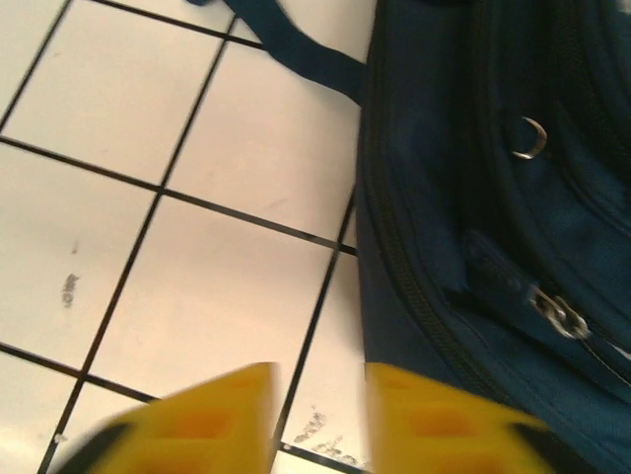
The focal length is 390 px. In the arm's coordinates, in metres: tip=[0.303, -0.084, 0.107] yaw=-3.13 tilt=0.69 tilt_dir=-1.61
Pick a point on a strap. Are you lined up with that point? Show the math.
Strap: at (318, 63)
Going straight down, the gripper lands at: (309, 355)
Error right in the picture ~ 0.006 m
Error up in the picture ~ 0.161 m
Picture right, in the arm's axes = (cos(yaw), sin(yaw)) = (cos(-3.13), sin(-3.13)) = (-1.000, -0.012)
Picture up, in the arm's axes = (-sin(yaw), cos(yaw)) = (0.012, -1.000)
Move = error right * picture right + error up * picture up = 0.006 * (-1.000, -0.012) + 0.161 * (0.012, -1.000) = (-0.004, -0.161) m
New position = tip + move = (0.303, -0.084) + (-0.004, -0.161) = (0.299, -0.245) m
Distance to move = sqrt((-0.004)**2 + (-0.161)**2) = 0.161 m
Lined up (within 0.02 m)? 0.161 >= 0.02, so no
